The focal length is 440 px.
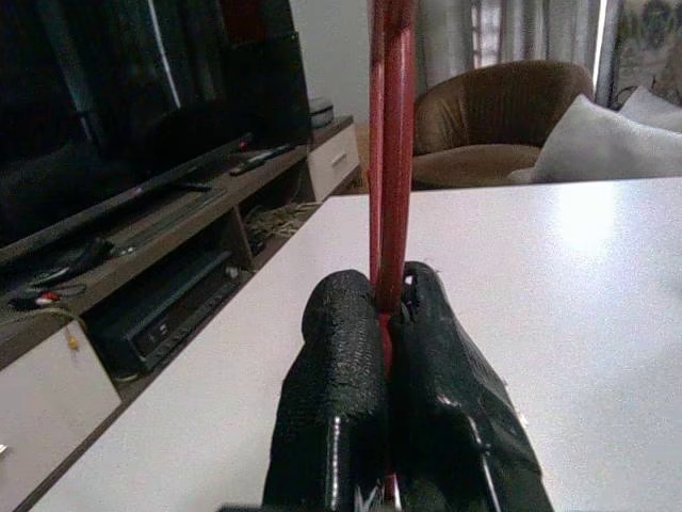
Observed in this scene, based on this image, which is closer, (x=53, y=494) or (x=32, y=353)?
(x=53, y=494)

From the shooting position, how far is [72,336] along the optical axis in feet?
2.572

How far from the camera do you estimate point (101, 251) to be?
0.882 meters

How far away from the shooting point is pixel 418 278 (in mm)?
83

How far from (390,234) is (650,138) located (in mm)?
1201

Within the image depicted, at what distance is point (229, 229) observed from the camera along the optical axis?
47.03 inches

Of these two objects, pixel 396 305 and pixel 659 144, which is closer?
pixel 396 305

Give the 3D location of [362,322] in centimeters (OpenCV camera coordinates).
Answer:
(0.3, 1.1, 7.2)

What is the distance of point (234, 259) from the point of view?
121.8 centimetres

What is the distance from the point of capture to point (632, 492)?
0.661 ft

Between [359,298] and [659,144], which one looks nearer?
[359,298]

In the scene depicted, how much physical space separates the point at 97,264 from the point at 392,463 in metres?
0.957

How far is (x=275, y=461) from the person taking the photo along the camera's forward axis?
0.198ft

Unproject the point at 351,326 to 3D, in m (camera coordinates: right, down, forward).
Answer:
(0.001, 0.011, 0.070)

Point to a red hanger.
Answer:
(389, 138)

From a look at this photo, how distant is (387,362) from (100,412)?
93.2 cm

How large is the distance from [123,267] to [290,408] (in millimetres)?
908

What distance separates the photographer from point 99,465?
0.916ft
